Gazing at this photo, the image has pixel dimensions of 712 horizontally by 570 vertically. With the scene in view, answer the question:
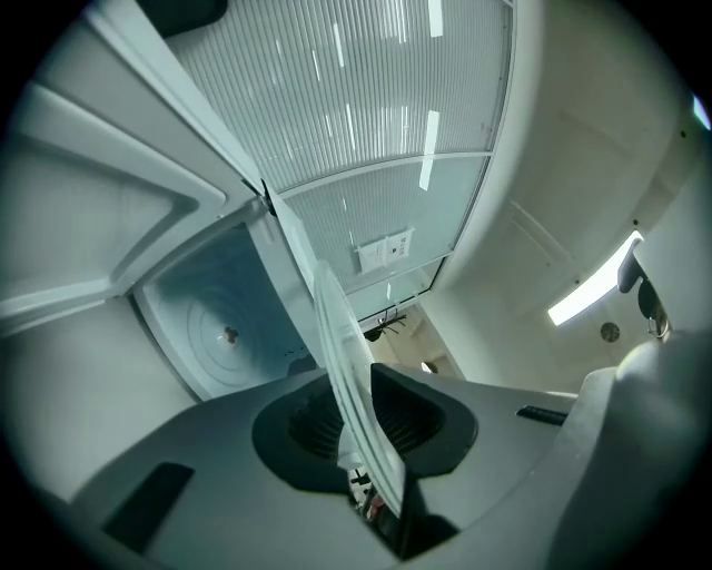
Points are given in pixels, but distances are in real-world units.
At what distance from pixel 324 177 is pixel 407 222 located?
67.4cm

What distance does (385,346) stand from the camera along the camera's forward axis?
4450mm

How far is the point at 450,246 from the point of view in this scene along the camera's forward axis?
1.619 m

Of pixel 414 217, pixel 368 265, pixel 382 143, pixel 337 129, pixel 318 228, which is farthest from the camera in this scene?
pixel 368 265

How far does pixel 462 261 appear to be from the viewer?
1.998 meters

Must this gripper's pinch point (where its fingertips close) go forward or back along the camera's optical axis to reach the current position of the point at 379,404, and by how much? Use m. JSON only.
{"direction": "back", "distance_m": 0.020}

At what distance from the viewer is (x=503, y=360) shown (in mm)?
1875

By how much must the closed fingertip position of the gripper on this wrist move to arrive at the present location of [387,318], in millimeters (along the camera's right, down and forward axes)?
(448, 460, 2344)

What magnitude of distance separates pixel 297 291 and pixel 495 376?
9.473ft

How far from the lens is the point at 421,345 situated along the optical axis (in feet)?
14.210

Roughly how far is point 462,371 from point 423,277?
4.617 ft

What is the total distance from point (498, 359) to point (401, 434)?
291.2cm

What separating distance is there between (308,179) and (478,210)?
1526 mm

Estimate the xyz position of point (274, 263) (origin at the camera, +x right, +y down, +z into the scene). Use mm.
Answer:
(-81, -21, 154)

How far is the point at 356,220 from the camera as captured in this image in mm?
960

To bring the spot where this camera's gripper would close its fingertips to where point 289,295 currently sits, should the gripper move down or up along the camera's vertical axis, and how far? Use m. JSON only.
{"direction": "up", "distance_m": 0.042}

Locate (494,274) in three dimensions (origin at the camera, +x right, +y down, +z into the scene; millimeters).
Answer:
(2245, -166, 2306)

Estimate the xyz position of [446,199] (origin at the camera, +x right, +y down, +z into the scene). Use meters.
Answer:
(0.660, -0.626, 1.080)

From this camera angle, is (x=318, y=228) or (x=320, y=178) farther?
(x=318, y=228)

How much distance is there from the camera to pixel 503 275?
2.129m

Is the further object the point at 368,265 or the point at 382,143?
the point at 368,265

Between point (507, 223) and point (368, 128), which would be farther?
point (507, 223)

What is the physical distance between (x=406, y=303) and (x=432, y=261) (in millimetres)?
895

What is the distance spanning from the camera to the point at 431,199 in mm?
1034

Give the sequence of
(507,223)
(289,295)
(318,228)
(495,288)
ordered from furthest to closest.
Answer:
(495,288) → (507,223) → (318,228) → (289,295)

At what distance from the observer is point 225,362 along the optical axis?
24.1cm

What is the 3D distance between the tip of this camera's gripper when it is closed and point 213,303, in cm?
32.8
